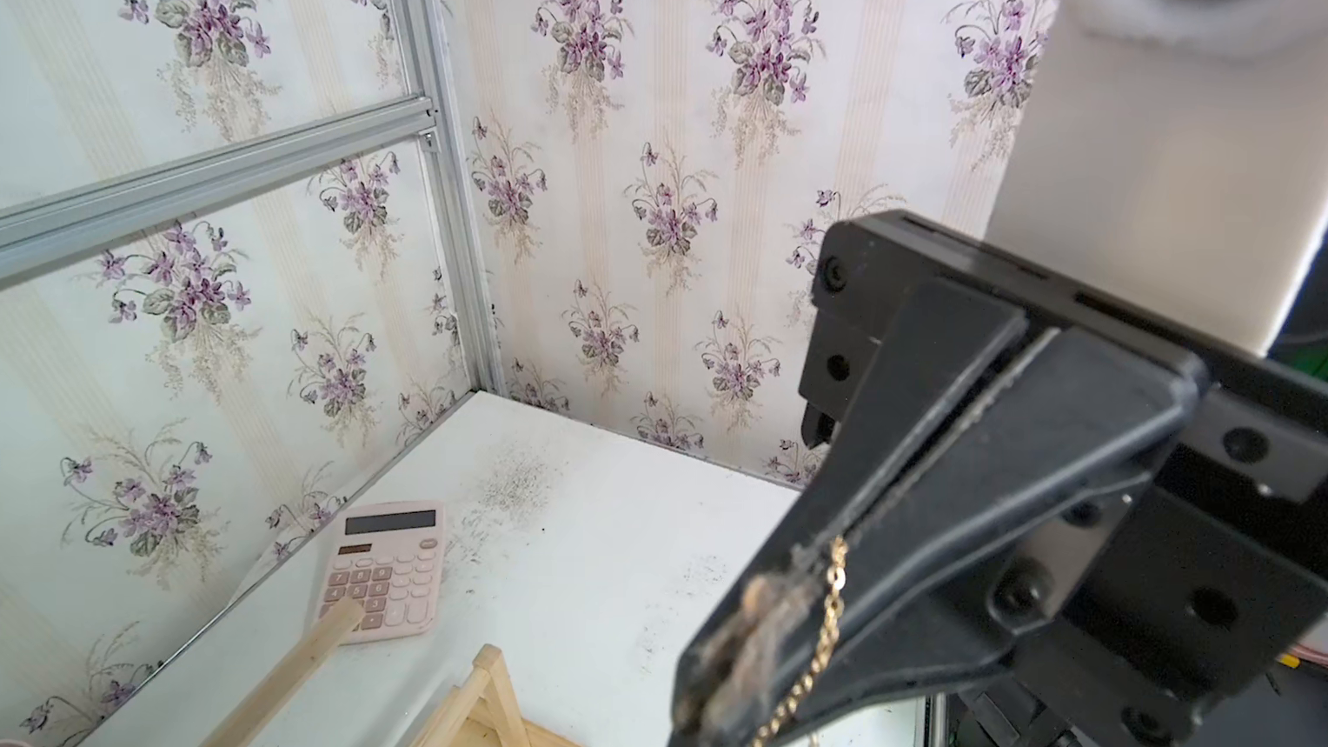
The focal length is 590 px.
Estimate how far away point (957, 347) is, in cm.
9.5
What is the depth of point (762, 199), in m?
0.685
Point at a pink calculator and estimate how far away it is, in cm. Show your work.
Pixel: (385, 570)
Opposite edges: (371, 641), (390, 503)
Span in pixels = √((390 - 371)² + (641 - 503)²) = 139 px
Physical span ≈ 14.7 cm
Distance = focal length · physical span / span in pixels = 590 · 14.7 / 139 = 62.4 cm
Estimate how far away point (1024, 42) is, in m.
0.531
